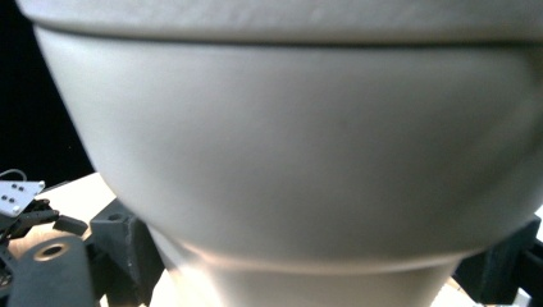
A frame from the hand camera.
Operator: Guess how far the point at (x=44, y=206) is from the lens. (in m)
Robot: 0.39 m
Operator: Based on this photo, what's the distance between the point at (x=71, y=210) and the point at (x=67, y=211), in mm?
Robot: 6 mm
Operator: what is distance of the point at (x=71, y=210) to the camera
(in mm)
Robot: 466 mm
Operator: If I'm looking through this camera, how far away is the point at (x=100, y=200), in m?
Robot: 0.49 m
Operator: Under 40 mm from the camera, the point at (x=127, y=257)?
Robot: No
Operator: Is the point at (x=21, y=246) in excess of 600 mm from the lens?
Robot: No
